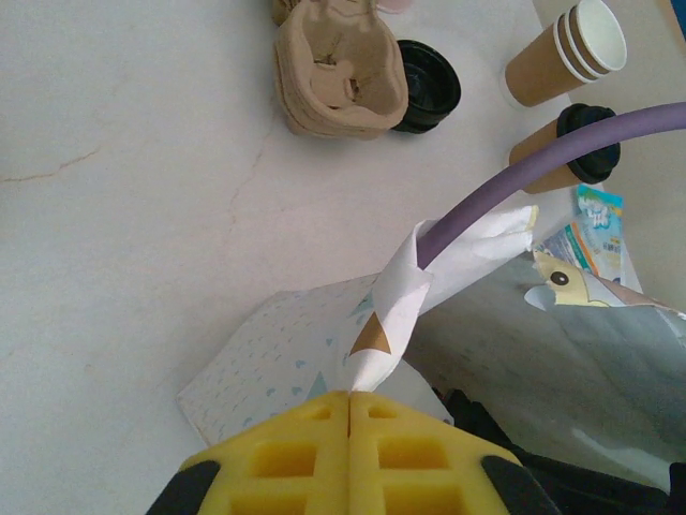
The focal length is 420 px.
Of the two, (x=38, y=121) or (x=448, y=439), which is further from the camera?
(x=38, y=121)

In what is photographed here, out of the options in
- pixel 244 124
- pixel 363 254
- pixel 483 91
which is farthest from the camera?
pixel 483 91

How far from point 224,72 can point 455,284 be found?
1.040ft

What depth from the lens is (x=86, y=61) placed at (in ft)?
1.01

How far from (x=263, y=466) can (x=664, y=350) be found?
0.521 feet

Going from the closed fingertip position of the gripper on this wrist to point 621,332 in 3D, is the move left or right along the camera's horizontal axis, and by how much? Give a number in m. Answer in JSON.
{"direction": "right", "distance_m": 0.106}

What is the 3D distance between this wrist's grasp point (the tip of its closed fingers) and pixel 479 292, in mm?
110

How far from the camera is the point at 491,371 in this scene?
0.23 metres

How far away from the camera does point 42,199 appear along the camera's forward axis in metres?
0.28

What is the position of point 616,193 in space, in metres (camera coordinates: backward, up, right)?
(-0.668, 0.101, 0.437)

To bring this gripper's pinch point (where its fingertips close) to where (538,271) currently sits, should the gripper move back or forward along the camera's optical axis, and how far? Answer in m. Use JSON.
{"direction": "forward", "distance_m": 0.065}

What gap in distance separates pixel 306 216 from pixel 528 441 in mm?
239

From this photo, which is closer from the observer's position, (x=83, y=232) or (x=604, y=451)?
(x=604, y=451)

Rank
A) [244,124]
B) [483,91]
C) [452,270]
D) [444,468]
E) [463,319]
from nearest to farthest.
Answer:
[444,468] < [452,270] < [463,319] < [244,124] < [483,91]

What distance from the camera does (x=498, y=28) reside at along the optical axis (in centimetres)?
57.0

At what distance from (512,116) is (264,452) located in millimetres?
572

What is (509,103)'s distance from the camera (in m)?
0.55

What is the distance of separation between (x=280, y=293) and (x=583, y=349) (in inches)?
8.49

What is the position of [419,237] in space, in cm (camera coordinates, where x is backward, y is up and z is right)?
(-12.8, 0.6, 2.3)

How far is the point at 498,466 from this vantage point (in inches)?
2.39

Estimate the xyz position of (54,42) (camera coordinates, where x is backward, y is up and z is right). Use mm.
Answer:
(-300, 154, -208)

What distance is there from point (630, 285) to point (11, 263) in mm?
726

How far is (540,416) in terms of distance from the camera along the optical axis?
22.8 centimetres

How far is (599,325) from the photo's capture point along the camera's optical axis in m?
0.17

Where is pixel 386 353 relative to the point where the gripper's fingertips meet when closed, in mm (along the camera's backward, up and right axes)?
(-6, 12, 8)

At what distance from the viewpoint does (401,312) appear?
10.4 centimetres

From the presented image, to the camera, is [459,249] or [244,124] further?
[244,124]
